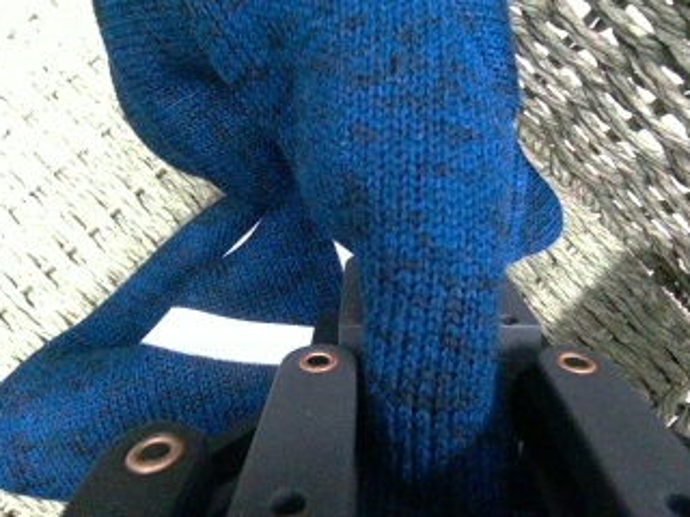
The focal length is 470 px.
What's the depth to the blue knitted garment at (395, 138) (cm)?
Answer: 7.4cm
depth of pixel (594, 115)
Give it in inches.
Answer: 5.3in
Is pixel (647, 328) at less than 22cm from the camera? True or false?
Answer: True
